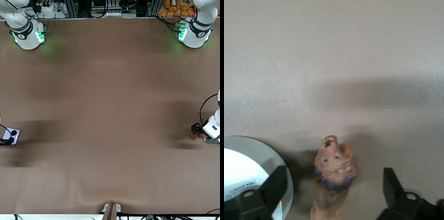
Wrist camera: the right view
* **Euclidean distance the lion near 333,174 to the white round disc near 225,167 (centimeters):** 10.6
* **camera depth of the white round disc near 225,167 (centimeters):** 16.2
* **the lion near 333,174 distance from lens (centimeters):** 11.7
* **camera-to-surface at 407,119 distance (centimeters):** 18.2
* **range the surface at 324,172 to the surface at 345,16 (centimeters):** 14.5
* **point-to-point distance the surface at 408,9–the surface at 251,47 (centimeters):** 15.9
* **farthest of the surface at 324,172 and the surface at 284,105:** surface at 284,105
